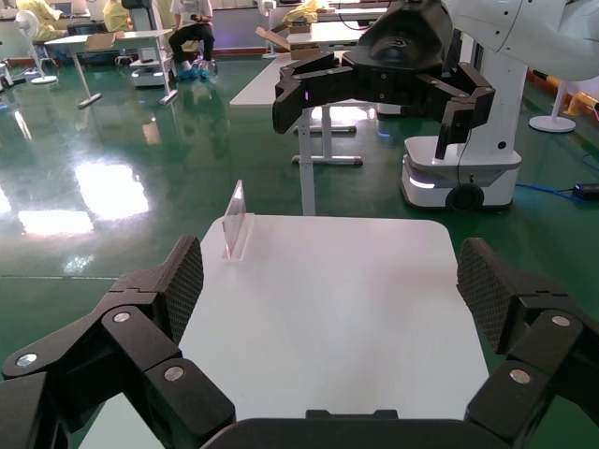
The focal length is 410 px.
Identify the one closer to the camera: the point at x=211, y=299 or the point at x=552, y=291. It looks like the point at x=552, y=291 is nearer.
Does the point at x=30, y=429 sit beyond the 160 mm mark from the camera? no
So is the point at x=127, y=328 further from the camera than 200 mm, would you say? no
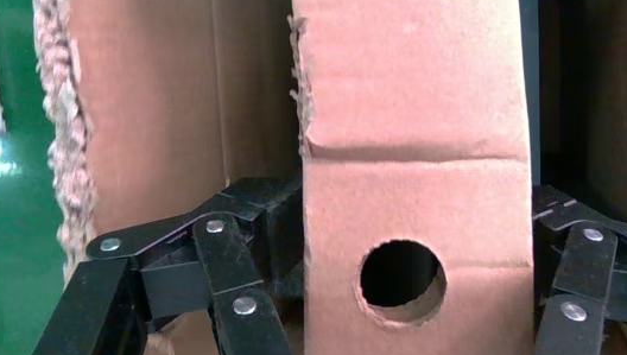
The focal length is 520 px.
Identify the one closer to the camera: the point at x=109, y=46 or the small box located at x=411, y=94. It looks like the small box located at x=411, y=94 is nearer.
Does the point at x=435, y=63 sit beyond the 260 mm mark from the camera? no
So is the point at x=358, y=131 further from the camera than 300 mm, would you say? no
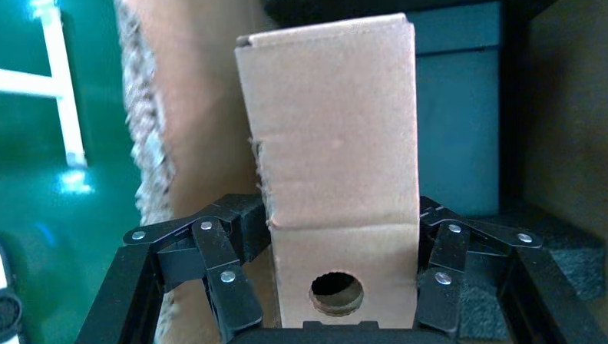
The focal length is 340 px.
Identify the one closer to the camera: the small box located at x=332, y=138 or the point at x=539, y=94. It looks like the small box located at x=332, y=138 is nearer.
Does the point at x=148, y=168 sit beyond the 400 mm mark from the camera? no
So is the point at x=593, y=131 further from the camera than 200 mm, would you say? yes
